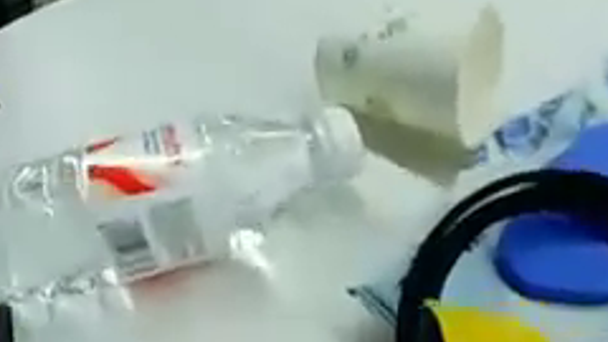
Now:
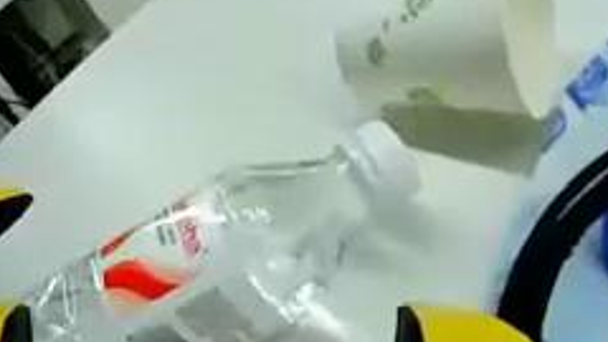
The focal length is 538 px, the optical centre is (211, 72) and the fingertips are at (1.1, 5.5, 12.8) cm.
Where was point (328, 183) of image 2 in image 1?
[290, 147]
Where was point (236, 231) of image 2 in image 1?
[215, 158]
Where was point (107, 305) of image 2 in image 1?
[85, 194]
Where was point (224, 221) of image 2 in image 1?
[206, 147]
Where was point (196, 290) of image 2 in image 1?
[170, 196]
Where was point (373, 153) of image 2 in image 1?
[335, 134]
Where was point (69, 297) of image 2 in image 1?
[49, 183]
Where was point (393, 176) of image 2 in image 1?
[344, 156]
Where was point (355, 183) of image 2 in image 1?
[311, 154]
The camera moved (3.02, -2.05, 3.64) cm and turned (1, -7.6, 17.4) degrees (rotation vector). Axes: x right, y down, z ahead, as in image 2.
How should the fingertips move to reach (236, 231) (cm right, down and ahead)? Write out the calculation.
In image 1: (215, 158)
Lens distortion: small
Corrected for the turn = (215, 158) rotated by (-1, 7.6, -17.4) degrees = (313, 153)
Disparity in y = 153 − 231 = -78 px
Pixels from centre = 153 − 72 = 81 px
Depth = (focal length × move down − pixels from centre × move ahead) / disparity = (538 × (-2.05) − 81 × 3.64) / (-78) = (-1102.9 − 294.84) / (-78) = -1397.74 / (-78) = 17.9 cm
Right of the camera ≈ 0.9 cm
Down from the camera ≈ 5.5 cm
From the fingertips = (right, down, depth) − fingertips = (0.9, 5.5, 17.9) − (1.1, 5.5, 12.8) = (-0.2, 0.0, 5.1) cm
Between the fingers? no
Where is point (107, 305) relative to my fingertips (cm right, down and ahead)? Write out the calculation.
In image 1: (85, 194)
Lens distortion: large, but it has little effect on this depth
Corrected for the turn = (85, 194) rotated by (-1, 7.6, -17.4) degrees = (200, 223)
Disparity in x = 200 − 107 = 93 px
Pixels from centre = 200 − 211 = -11 px
Depth = (focal length × move right − pixels from centre × move ahead) / disparity = (538 × 3.02 − (-11) × 3.64) / 93 = (1624.76 − (-40.04)) / 93 = 1664.8 / 93 = 17.9 cm
Right of the camera ≈ -3.7 cm
Down from the camera ≈ 8.4 cm
From the fingertips = (right, down, depth) − fingertips = (-3.7, 8.4, 17.9) − (1.1, 5.5, 12.8) = (-4.8, 2.9, 5.1) cm
Between the fingers? no
